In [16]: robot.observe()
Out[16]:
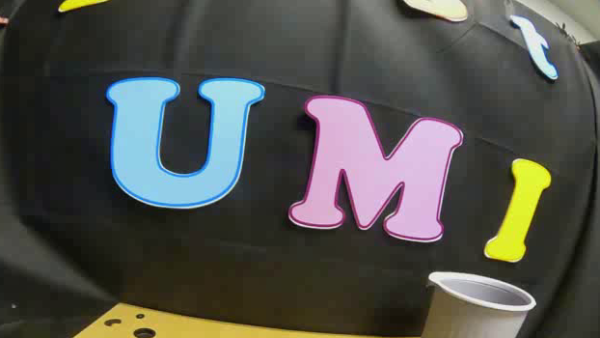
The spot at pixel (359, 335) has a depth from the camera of 65.8 cm.
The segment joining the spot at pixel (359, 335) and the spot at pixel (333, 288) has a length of 17.7 cm.
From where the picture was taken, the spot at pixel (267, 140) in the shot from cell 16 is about 63.4 cm away.
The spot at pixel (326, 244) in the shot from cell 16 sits 64.6 cm from the camera.
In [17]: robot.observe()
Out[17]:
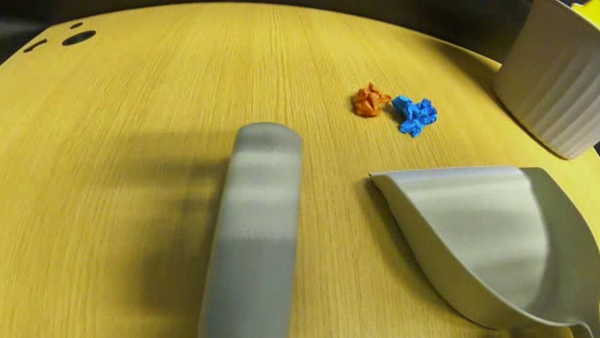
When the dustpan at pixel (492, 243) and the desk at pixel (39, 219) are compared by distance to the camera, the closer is the desk.
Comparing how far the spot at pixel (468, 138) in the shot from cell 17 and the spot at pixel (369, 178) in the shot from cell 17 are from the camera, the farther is the spot at pixel (468, 138) in the shot from cell 17.
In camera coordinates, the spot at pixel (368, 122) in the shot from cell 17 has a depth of 27.4 cm.
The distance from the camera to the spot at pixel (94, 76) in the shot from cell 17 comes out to 26.4 cm.
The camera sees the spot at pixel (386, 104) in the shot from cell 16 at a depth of 65.3 cm.
